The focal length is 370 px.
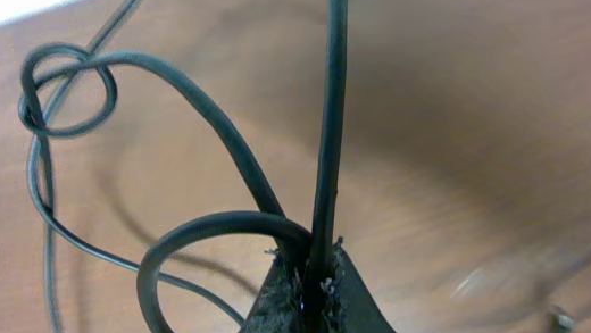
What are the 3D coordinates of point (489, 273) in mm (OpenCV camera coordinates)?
(122, 67, 231)

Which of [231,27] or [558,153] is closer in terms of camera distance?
[558,153]

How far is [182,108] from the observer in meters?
0.282

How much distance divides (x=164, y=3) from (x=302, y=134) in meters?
0.166

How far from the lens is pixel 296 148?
0.264 metres

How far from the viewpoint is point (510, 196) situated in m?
0.238

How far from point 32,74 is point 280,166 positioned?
8.91 inches

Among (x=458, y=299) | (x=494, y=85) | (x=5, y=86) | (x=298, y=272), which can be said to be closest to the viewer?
(x=298, y=272)

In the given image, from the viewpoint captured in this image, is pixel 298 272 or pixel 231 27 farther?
pixel 231 27

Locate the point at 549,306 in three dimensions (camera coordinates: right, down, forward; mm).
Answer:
(155, 85, 223)

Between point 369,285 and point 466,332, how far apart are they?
6.4 centimetres

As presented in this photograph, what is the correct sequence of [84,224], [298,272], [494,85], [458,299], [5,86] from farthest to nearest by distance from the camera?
[5,86] > [84,224] > [494,85] > [458,299] > [298,272]

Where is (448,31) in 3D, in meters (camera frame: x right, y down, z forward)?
(0.113, -0.100, 0.266)

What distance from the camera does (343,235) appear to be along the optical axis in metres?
0.248

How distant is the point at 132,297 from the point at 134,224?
0.050m

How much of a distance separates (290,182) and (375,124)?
0.073 metres

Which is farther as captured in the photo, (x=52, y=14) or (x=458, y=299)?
(x=52, y=14)

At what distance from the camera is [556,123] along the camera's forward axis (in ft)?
0.796

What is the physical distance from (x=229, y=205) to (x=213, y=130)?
58 millimetres

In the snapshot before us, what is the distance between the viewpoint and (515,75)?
0.252m

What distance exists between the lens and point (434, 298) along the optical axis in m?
0.232

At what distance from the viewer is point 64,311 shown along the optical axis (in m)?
0.263

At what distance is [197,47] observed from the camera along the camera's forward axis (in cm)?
29.2
